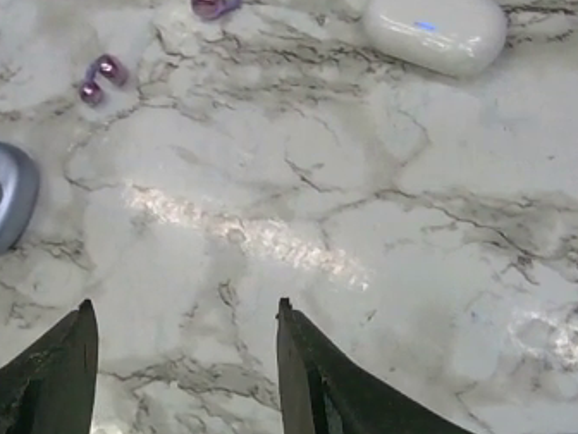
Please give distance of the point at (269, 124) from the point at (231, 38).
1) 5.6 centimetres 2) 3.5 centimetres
1) 5.6 centimetres
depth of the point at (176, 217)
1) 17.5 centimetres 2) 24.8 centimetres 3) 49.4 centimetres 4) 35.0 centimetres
4) 35.0 centimetres
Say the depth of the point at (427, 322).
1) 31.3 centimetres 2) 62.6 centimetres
1) 31.3 centimetres
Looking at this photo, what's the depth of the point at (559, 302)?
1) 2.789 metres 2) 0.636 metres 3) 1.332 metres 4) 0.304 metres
4) 0.304 metres
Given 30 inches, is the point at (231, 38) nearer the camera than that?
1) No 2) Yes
2) Yes
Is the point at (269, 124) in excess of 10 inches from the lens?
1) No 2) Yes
2) Yes
